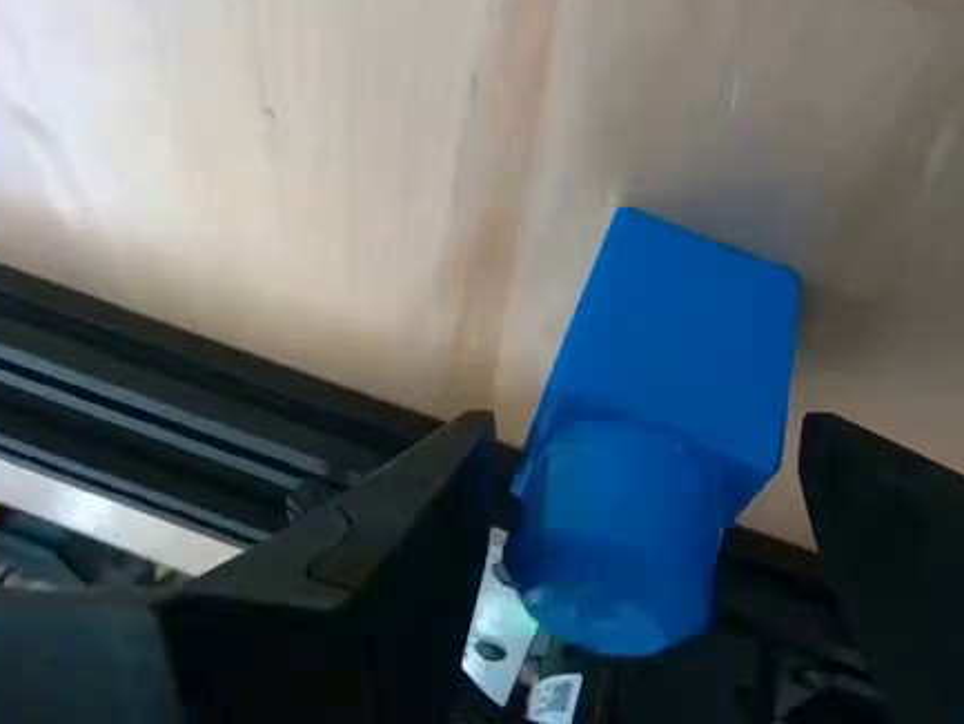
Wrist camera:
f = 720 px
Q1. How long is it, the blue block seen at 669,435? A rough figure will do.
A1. ~0.06 meters

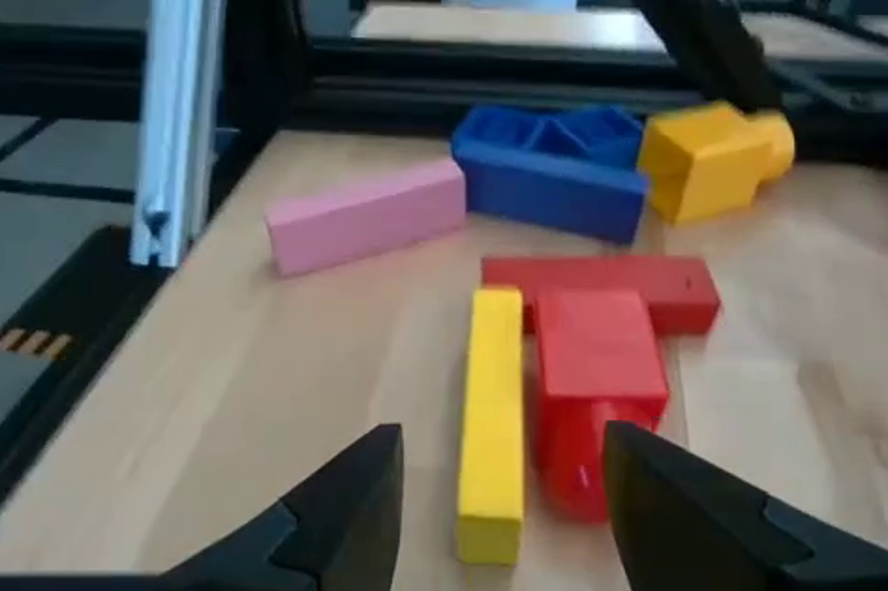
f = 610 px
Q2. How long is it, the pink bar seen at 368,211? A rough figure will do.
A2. ~0.07 meters

